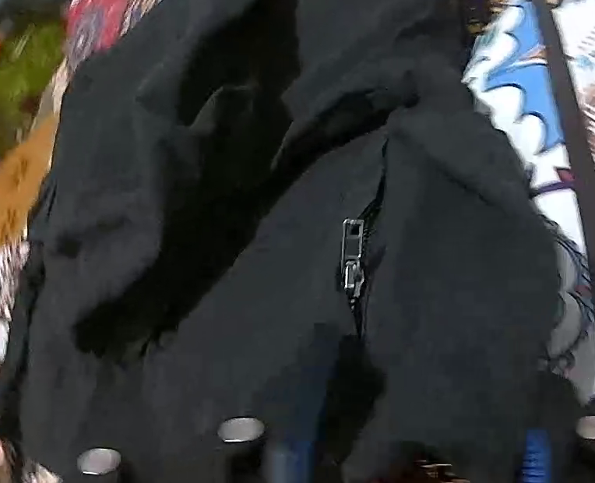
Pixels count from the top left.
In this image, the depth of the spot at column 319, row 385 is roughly 9.5 centimetres.
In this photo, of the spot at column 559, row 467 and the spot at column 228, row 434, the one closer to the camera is the spot at column 559, row 467.
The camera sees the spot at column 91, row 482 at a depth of 6.8 centimetres.
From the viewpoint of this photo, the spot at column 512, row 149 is 13.7 centimetres away.
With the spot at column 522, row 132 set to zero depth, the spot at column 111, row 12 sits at 43.4 centimetres.
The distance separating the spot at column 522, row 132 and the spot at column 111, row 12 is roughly 61.5 centimetres.
